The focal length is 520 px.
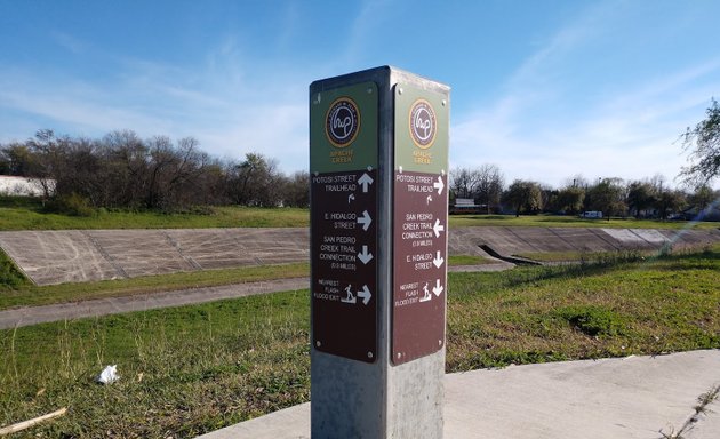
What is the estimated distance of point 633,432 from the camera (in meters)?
3.94

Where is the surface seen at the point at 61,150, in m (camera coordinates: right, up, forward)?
(-20.58, 4.76, 35.66)

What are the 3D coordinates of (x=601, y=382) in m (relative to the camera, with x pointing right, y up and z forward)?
(2.35, -1.58, 5.04)

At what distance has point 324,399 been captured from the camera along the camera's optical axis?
11.0 feet

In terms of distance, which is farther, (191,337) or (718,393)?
(191,337)

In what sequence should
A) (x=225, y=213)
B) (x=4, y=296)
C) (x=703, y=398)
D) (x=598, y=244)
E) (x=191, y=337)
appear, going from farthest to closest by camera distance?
(x=598, y=244)
(x=225, y=213)
(x=4, y=296)
(x=191, y=337)
(x=703, y=398)

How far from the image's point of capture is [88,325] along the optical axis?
1294 centimetres

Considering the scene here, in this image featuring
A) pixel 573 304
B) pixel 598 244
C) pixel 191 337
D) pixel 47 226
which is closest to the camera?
pixel 573 304

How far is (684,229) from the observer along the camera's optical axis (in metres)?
62.6

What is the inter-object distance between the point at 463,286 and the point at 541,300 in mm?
8602

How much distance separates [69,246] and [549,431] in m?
24.4

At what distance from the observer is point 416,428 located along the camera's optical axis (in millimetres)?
3297

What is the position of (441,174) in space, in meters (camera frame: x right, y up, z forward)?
(0.53, 0.30, 3.38)

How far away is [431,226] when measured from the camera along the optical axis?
10.8 ft

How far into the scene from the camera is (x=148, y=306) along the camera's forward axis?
1560 centimetres

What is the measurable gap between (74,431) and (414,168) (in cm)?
325

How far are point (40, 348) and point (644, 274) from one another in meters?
13.6

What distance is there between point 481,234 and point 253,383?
3682 centimetres

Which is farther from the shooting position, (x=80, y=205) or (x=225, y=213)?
(x=225, y=213)

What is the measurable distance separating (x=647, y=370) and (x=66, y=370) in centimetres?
698

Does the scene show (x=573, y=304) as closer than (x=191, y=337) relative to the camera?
Yes

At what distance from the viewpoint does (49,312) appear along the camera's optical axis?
14891 mm

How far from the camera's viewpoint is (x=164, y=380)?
5.54 m
